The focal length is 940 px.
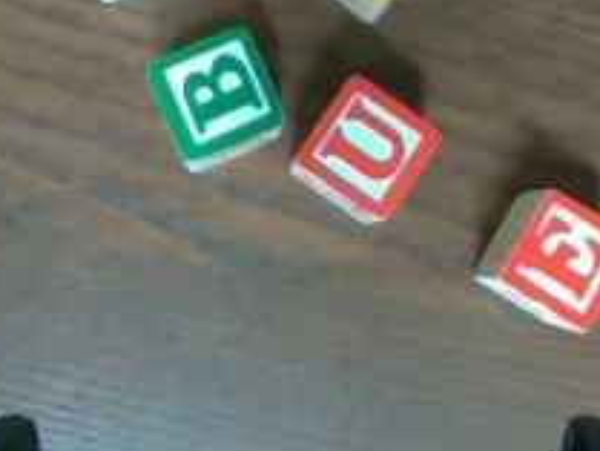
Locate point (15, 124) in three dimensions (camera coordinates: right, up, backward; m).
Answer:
(-0.086, 0.030, -0.278)

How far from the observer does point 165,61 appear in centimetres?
25.2

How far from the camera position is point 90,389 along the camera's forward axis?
10.93 inches

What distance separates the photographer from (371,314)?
0.931ft

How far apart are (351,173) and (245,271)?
0.049 metres

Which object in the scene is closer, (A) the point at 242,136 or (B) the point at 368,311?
(A) the point at 242,136

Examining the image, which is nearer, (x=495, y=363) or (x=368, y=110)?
(x=368, y=110)

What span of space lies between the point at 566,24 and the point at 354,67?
69mm

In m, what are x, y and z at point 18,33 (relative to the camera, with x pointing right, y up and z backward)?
(-0.086, 0.059, -0.279)

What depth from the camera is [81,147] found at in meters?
0.279

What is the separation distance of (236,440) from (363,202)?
0.082m

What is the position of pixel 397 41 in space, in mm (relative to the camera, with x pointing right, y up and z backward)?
(30, 57, -287)

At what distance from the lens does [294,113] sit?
284 mm

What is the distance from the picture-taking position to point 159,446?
0.914 ft

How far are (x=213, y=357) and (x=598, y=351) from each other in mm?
116

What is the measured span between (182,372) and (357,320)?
0.054m

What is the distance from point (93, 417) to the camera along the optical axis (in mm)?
278

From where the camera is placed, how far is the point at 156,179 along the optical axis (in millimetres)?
281

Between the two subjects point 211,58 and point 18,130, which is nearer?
point 211,58

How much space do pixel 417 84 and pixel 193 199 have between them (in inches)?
3.04

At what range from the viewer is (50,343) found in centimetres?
27.7
